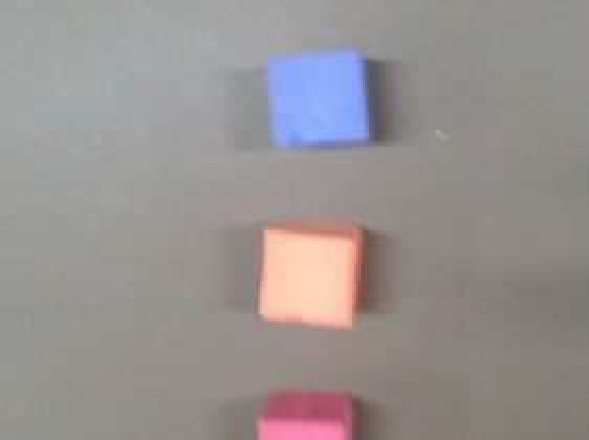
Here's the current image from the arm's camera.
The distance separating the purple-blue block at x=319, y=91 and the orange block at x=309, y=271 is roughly 0.122 m.
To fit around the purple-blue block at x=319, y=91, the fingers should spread 0.063 m.
